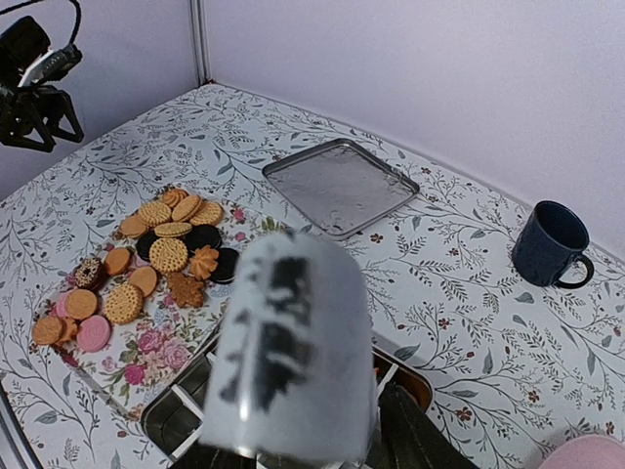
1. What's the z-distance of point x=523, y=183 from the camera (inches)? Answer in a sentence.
Along the camera's viewing axis, point x=523, y=183 is 19.8 in out.
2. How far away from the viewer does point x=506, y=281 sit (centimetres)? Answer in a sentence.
The depth of point x=506, y=281 is 38.4 cm.
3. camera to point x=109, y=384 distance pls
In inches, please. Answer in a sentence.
The estimated depth of point x=109, y=384 from the camera is 10.7 in.
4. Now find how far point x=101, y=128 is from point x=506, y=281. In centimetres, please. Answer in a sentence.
The real-world distance between point x=506, y=281 and point x=101, y=128 is approximately 87.2 cm.
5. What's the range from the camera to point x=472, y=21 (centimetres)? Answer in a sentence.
Point x=472, y=21 is at a depth of 40.2 cm.
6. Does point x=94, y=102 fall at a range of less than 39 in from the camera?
Yes
